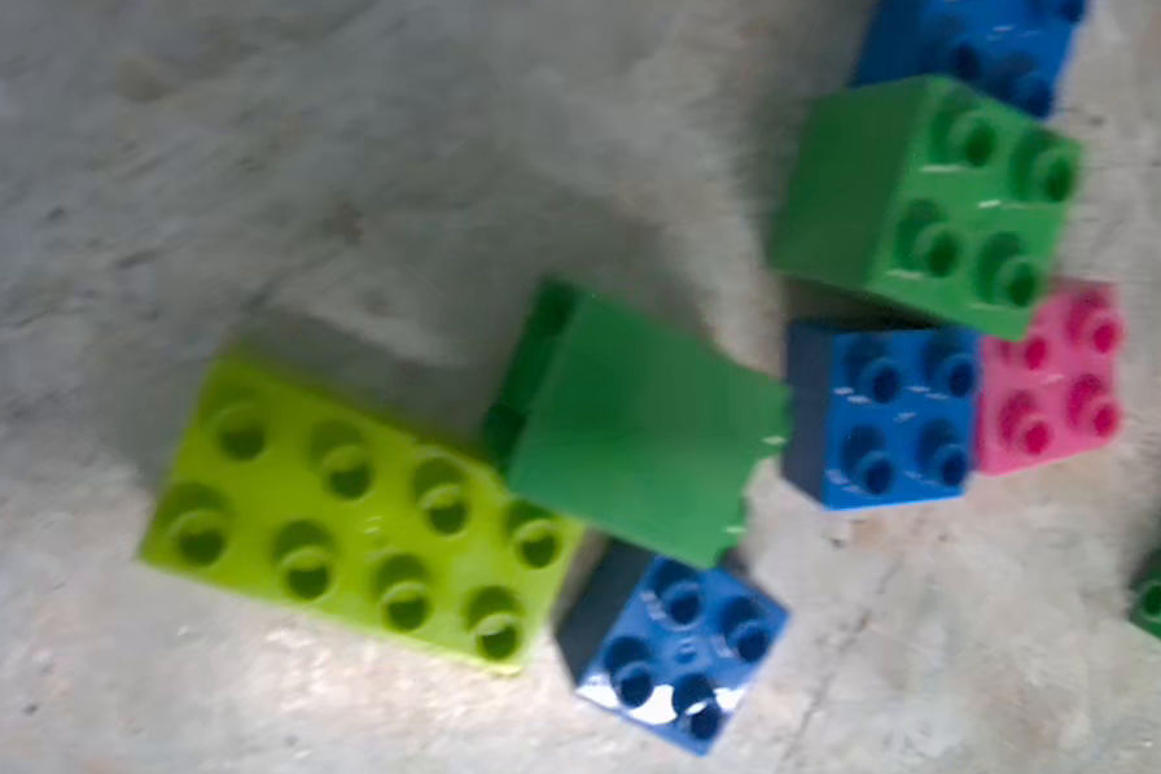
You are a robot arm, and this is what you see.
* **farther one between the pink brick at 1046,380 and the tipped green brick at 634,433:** pink brick
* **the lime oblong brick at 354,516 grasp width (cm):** 3
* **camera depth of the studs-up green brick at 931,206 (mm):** 136
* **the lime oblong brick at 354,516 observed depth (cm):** 14
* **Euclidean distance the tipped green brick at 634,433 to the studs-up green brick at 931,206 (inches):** 2
